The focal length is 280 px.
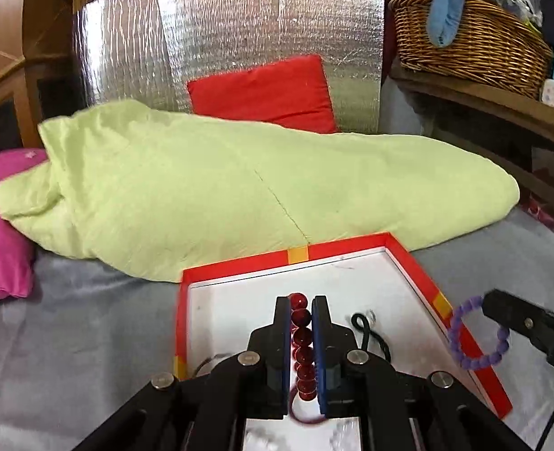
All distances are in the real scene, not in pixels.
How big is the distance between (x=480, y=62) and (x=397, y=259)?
53.6 centimetres

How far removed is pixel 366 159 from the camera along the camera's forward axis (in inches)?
14.13

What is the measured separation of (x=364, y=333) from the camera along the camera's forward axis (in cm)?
23.4

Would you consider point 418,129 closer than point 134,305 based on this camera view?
No

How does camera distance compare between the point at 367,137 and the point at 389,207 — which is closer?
the point at 389,207

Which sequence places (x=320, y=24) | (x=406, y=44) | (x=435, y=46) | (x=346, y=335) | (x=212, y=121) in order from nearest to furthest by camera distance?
(x=346, y=335) < (x=212, y=121) < (x=435, y=46) < (x=406, y=44) < (x=320, y=24)

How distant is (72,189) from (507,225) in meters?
0.692

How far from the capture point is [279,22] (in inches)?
26.74

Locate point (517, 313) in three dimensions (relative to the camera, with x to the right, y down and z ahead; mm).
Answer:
(134, 49, 104)

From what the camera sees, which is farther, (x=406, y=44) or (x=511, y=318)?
(x=406, y=44)

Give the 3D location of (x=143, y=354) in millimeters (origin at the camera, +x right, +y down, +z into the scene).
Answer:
(-147, 138, 251)

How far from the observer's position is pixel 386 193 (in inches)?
13.32

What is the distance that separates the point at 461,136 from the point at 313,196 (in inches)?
34.70

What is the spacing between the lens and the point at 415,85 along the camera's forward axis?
0.724 meters

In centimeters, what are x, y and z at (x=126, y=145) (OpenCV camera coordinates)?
(-19.8, -10.5, 31.2)

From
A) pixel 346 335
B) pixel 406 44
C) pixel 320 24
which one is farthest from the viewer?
pixel 320 24

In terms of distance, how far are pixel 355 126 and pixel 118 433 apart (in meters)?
0.969

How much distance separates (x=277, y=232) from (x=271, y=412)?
266mm

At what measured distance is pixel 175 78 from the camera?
0.723 meters

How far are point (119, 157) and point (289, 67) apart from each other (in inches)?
24.54

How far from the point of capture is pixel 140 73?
687 millimetres

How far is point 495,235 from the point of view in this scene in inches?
14.41

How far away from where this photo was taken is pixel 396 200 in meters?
0.337
